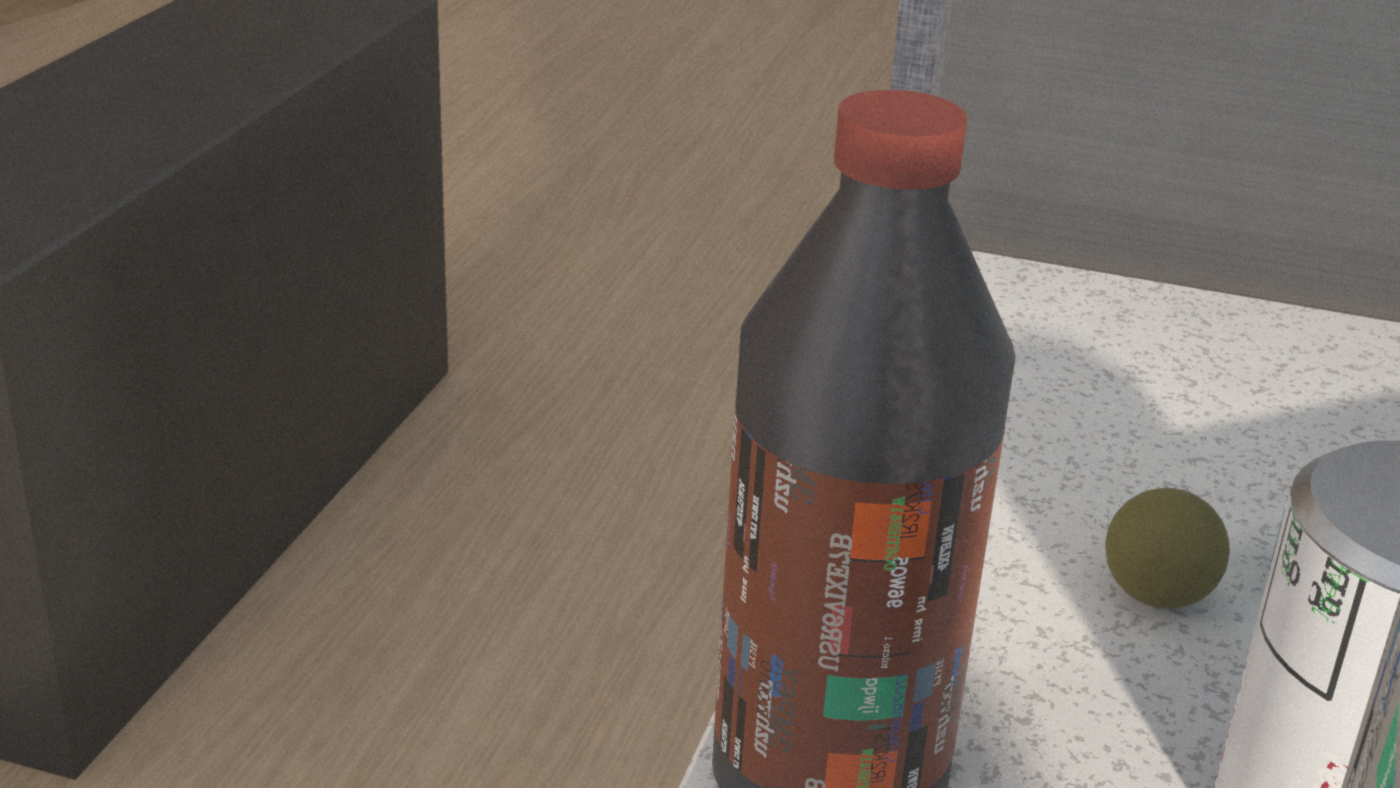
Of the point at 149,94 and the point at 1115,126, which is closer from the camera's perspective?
the point at 1115,126

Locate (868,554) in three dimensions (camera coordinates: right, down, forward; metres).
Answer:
(0.041, 0.039, 0.426)

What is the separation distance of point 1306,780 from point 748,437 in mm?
170

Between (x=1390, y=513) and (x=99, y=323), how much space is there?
47.08 inches

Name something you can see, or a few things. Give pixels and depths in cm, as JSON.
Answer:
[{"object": "ball", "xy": [1167, 548], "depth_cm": 55.5}]

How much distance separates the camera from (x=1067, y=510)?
24.73 inches

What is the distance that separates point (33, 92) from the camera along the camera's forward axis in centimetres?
162.5

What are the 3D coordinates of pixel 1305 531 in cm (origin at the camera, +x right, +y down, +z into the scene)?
(15.0, 3.4, 43.2)

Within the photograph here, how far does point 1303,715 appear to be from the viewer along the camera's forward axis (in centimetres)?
44.3

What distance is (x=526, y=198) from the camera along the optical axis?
265.6cm

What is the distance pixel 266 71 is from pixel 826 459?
4.606ft

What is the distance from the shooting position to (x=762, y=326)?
425 millimetres

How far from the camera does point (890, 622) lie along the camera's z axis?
17.21 inches

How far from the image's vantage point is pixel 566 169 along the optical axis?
9.060 feet

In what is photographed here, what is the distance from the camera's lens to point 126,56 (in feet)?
5.64

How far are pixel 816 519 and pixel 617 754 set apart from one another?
1.20 metres

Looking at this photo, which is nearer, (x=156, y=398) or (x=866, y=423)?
(x=866, y=423)

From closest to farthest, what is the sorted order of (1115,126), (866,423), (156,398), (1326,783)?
(866,423) → (1326,783) → (1115,126) → (156,398)
